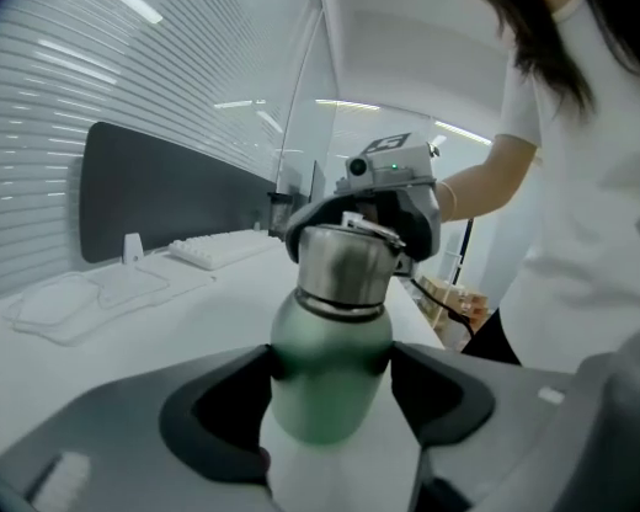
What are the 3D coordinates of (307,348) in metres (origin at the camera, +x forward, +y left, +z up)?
(0.089, 0.007, -0.048)

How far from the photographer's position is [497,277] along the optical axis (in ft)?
6.305

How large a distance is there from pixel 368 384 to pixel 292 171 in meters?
1.229

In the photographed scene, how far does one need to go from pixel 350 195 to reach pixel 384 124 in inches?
93.04

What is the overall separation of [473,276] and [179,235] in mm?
2860

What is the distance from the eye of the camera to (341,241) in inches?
3.35

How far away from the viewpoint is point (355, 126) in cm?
191.0

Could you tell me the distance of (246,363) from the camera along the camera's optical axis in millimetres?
83

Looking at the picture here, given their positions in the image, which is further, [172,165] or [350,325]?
[172,165]

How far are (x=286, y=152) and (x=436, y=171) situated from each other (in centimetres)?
184.9

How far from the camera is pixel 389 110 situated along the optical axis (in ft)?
5.908

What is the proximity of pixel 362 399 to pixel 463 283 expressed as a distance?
2.681m

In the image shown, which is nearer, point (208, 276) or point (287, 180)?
point (208, 276)

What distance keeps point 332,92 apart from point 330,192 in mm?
1094

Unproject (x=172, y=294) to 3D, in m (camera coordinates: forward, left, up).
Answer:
(0.228, 0.215, -0.056)

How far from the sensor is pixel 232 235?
532 millimetres

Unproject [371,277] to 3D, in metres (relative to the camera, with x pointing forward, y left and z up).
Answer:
(0.090, -0.025, -0.011)

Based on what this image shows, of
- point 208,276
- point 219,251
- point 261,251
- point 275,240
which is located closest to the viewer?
point 208,276

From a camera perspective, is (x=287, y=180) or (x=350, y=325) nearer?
(x=350, y=325)

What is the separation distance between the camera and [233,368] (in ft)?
0.244

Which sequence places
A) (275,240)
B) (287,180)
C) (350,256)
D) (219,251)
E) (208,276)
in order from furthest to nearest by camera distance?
(287,180) > (275,240) > (219,251) > (208,276) > (350,256)

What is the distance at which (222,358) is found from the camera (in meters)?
0.083

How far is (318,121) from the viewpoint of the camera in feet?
4.463
